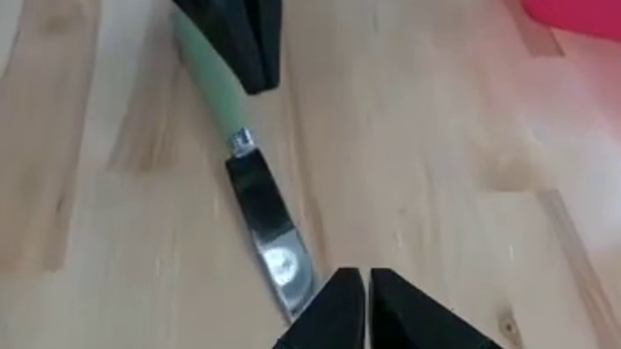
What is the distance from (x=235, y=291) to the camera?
0.221m

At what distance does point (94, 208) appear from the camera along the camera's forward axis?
238 mm

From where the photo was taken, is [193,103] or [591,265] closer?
[591,265]

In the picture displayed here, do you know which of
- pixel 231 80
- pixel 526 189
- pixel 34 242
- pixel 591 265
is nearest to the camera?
pixel 34 242

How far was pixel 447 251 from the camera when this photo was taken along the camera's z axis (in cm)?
24.4

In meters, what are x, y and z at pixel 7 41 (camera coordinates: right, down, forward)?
(-0.153, -0.067, 0.296)

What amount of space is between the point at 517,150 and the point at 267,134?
12.4 centimetres

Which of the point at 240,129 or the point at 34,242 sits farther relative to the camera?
the point at 240,129

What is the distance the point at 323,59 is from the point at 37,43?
0.147 metres

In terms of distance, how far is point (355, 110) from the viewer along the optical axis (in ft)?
0.958

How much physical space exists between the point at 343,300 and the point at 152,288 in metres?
0.147

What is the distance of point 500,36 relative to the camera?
344 mm

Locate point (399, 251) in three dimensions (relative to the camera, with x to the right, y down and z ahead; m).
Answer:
(0.037, 0.032, 0.241)

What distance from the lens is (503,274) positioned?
0.784 ft

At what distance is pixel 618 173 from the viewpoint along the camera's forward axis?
283 mm

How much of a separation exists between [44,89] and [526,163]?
23.5 cm

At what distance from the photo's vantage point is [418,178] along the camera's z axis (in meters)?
0.268

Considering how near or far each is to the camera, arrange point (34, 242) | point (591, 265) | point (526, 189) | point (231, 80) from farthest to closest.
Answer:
point (231, 80) → point (526, 189) → point (591, 265) → point (34, 242)

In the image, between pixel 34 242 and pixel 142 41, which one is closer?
pixel 34 242

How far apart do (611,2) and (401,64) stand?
0.133 meters

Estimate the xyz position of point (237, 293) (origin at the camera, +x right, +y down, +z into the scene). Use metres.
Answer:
(-0.028, 0.046, 0.221)

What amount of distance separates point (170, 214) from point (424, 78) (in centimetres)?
15.6

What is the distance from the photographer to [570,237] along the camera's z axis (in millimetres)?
255
